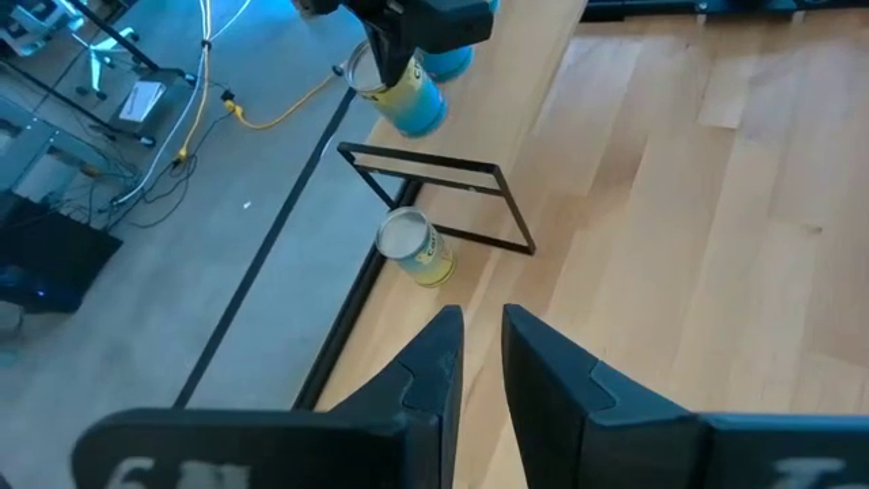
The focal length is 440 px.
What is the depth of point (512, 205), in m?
0.457
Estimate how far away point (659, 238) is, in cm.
50.0
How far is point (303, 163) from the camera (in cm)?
210.2
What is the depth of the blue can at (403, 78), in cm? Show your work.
True size: about 6.2 cm
Edges: (377, 109), (419, 62)
Apparent size = sqrt((419 - 377)^2 + (109 - 62)^2) = 63 px
Distance from the camera = focal length * true size / apparent size = 440 * 6.2 / 63 = 43.3 cm
